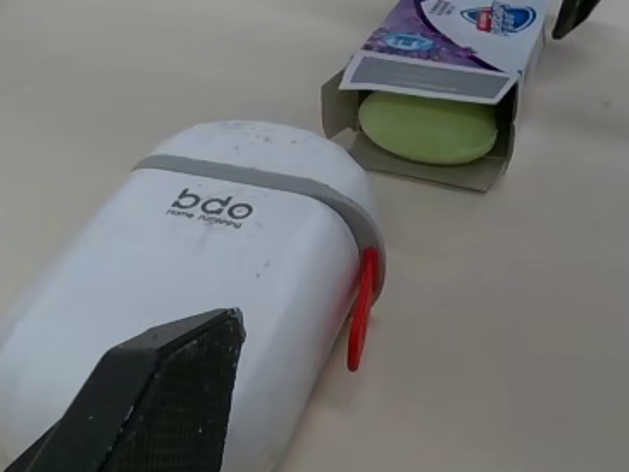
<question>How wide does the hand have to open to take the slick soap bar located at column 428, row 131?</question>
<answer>2cm.</answer>
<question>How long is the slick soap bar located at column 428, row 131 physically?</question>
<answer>5cm.</answer>
